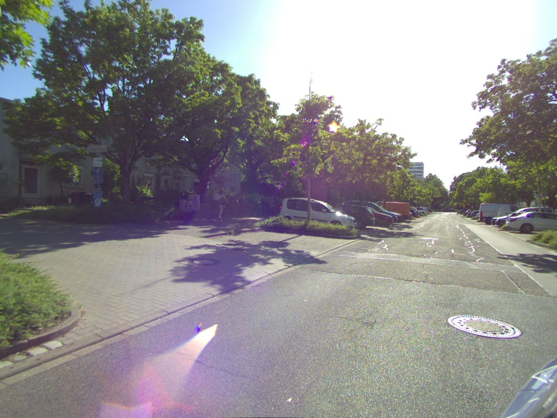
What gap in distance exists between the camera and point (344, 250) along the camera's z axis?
11016 millimetres

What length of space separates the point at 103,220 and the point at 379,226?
1666cm

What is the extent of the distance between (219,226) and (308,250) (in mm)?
6571

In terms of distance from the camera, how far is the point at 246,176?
30174mm

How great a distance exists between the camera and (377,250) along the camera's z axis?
36.3 feet

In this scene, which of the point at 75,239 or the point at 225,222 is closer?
the point at 75,239

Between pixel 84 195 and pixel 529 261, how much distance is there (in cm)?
2203

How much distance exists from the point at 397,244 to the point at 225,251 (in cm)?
679

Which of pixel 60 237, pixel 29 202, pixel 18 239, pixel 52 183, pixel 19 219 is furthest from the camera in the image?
pixel 52 183

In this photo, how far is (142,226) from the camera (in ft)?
45.3

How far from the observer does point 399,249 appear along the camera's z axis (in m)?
11.4

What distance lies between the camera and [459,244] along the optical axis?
44.1ft

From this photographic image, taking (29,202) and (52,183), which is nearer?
(29,202)

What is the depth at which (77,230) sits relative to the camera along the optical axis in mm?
11482

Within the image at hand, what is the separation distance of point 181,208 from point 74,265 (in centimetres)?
1286

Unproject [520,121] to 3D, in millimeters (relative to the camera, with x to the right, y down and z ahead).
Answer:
(9717, -3391, 14213)

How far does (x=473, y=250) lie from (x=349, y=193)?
45.5m

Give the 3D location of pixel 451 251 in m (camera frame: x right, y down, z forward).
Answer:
(5.57, 1.31, 11.38)

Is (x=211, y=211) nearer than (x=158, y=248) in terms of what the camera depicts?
No

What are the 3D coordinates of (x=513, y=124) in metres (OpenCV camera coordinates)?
(9.97, -3.45, 15.03)

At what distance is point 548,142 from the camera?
18280mm

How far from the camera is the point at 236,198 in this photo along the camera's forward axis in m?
23.9

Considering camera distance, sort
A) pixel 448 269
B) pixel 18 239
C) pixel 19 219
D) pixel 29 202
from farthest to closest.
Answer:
pixel 29 202 → pixel 19 219 → pixel 18 239 → pixel 448 269
